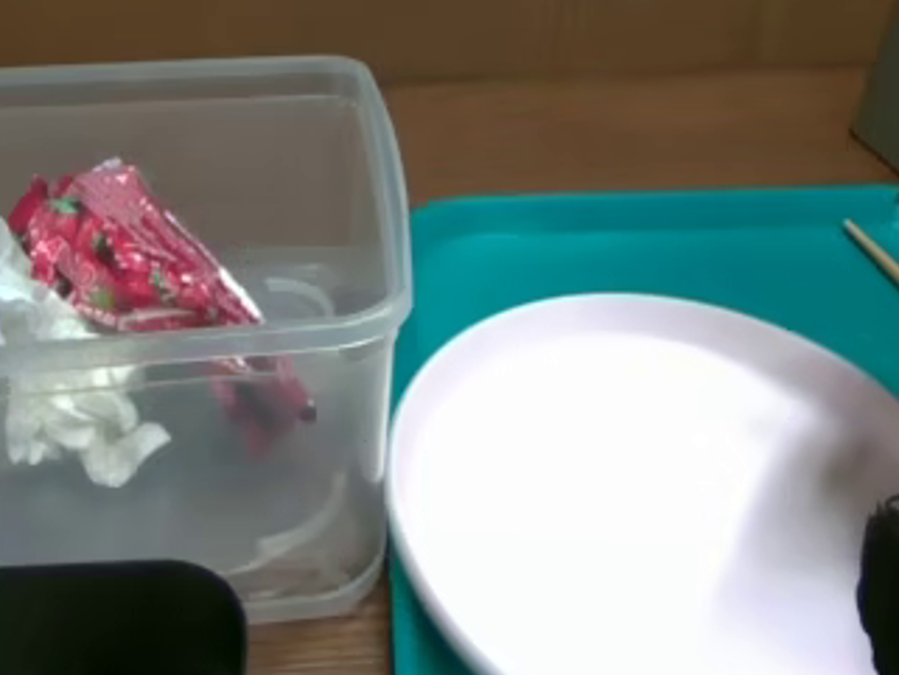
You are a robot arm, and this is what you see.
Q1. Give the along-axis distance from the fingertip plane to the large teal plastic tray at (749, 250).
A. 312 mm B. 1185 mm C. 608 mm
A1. A. 312 mm

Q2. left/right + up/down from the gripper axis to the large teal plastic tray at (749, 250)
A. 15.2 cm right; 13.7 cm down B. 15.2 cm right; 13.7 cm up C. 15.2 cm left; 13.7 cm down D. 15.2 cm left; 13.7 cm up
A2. A. 15.2 cm right; 13.7 cm down

